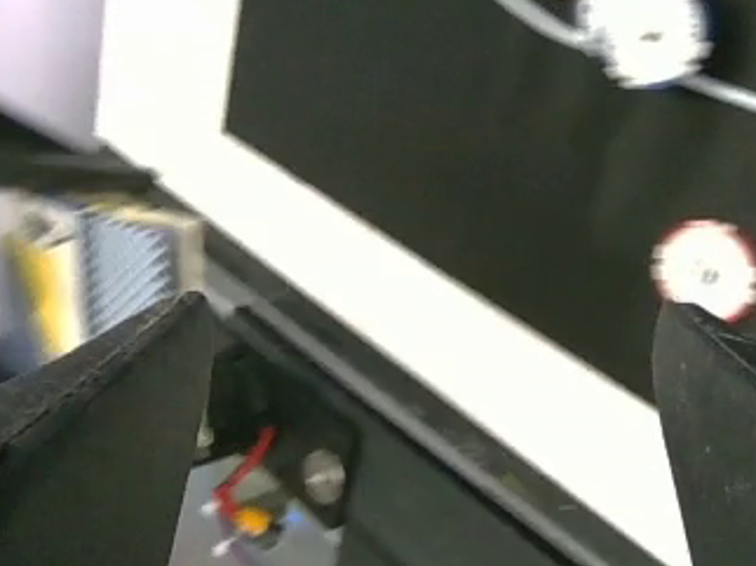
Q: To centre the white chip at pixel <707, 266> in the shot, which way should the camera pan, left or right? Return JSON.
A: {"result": "right"}
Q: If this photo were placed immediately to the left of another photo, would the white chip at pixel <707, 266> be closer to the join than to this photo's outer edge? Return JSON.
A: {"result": "yes"}
